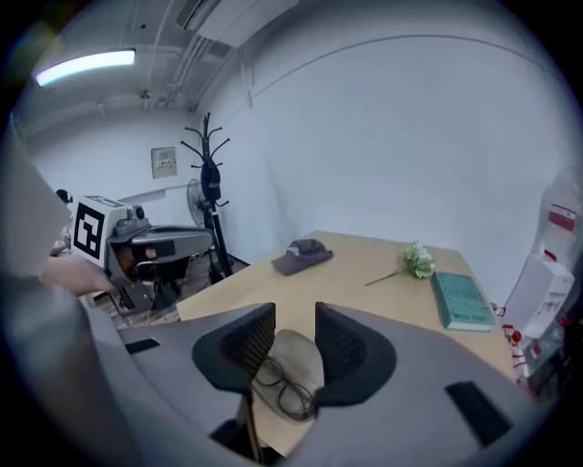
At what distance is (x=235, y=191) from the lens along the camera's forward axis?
1883 millimetres

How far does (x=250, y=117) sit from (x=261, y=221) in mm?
1296

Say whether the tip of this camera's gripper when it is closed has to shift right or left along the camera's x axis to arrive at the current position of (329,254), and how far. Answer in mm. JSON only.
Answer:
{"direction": "right", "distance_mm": 187}

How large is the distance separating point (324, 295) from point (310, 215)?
2.824 ft

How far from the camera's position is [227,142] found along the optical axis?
5.654 ft

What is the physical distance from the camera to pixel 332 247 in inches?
32.71

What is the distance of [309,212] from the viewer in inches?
48.21

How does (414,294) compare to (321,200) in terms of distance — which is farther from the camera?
(321,200)

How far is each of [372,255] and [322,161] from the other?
79.2 centimetres

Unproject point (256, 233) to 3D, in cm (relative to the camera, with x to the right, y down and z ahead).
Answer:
(-50.5, -3.0, 180.9)

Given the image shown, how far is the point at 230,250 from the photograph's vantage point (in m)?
2.487

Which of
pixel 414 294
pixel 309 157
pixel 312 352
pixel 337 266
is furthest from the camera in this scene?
pixel 309 157

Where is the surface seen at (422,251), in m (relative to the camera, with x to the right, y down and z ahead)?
(0.546, 0.068, 0.464)

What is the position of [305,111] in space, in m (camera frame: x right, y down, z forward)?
(0.096, -1.046, 0.940)

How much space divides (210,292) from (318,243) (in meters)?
0.563

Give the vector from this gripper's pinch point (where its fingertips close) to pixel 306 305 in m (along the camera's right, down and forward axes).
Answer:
(0.047, 0.173, 0.312)

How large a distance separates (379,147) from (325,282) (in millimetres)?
907

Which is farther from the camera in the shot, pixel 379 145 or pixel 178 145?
pixel 178 145

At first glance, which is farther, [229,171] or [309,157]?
[229,171]

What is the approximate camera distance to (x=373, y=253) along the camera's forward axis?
0.718 m

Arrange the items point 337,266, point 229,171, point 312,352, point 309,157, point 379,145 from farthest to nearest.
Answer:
1. point 229,171
2. point 309,157
3. point 379,145
4. point 337,266
5. point 312,352

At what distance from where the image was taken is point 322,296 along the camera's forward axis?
0.450m

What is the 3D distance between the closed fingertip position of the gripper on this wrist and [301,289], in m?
0.415

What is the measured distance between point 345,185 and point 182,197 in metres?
3.093

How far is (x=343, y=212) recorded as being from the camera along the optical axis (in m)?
1.033

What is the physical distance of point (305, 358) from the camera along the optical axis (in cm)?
25.0

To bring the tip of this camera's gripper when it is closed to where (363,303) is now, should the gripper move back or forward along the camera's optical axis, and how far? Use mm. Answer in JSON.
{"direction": "forward", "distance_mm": 295}
